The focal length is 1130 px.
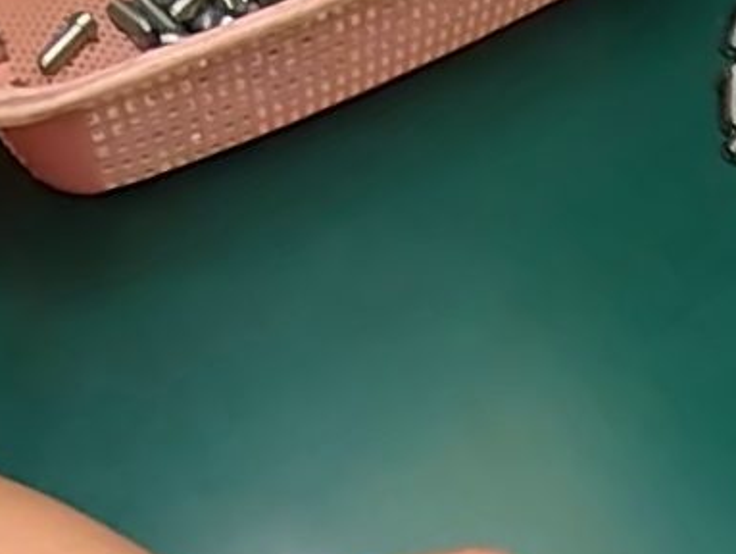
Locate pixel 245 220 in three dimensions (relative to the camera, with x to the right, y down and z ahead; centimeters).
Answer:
(-4.2, -2.0, 38.2)

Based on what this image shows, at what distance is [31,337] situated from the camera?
1.195 feet

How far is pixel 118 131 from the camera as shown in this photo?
1.198 ft

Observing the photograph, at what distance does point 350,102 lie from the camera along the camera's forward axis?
408mm

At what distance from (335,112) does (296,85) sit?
0.028 meters

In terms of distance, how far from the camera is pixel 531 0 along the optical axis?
16.38 inches

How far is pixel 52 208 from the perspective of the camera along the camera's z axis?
38.6 cm

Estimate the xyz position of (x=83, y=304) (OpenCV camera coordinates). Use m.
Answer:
(-0.093, 0.009, 0.370)

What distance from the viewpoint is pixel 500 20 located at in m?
0.415

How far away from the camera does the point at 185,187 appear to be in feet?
1.293

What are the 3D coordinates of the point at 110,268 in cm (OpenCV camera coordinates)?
(-8.6, -0.3, 37.7)

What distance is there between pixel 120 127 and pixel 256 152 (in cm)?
5.5

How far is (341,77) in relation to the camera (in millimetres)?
390

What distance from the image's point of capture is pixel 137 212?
15.31 inches
